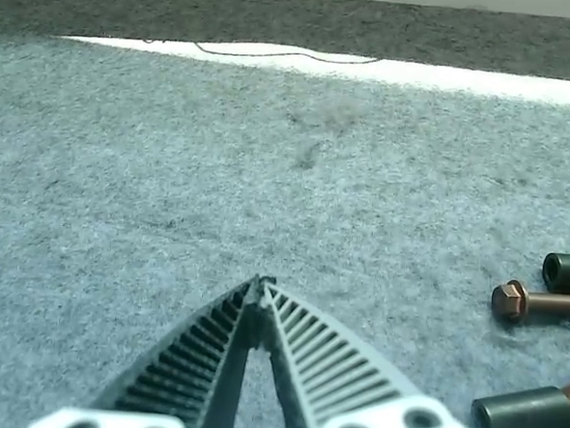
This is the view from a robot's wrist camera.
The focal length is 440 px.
Input: At what distance from the camera does pixel <464, 16> appear? [mm] Format: JSON
Output: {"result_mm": 395}
Input: How far from pixel <465, 84> is pixel <17, 266>? [mm] Format: JSON
Output: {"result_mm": 324}
Input: Which is farther away in this picture, pixel <465, 84> or pixel <31, 385>? Format: JSON
Output: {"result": "pixel <465, 84>"}
Input: How distant is pixel <548, 162> from pixel <104, 168>? [mm] Format: JSON
Output: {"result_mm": 286}
Input: Is pixel <17, 266> more remote from the camera than pixel <104, 168>? Format: JSON
Output: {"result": false}
Input: Distance, pixel <464, 16> to pixel <409, 126>? [mm] Format: JSON
Output: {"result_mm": 165}
Input: I want to know how far pixel <548, 162> is from the camera. [mm] Format: JSON
Output: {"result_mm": 277}
Input: From where this photo was taken, how far away is pixel <409, 126>? [mm] Format: JSON
Output: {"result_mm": 304}
